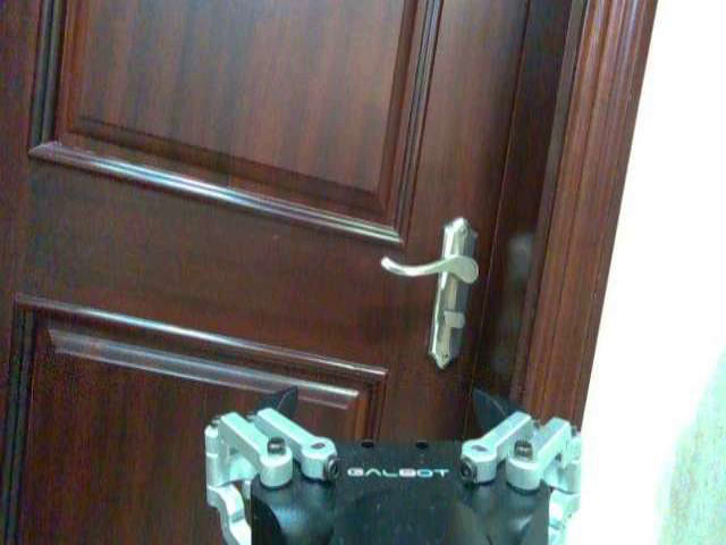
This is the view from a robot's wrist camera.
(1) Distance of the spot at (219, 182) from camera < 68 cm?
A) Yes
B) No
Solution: A
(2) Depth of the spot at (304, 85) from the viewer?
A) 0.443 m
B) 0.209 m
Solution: A
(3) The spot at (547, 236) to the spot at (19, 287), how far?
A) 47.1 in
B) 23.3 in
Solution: B
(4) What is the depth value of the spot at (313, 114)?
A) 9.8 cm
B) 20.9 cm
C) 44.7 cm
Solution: C
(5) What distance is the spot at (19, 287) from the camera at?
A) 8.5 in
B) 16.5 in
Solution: B
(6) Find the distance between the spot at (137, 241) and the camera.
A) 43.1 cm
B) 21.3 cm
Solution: A
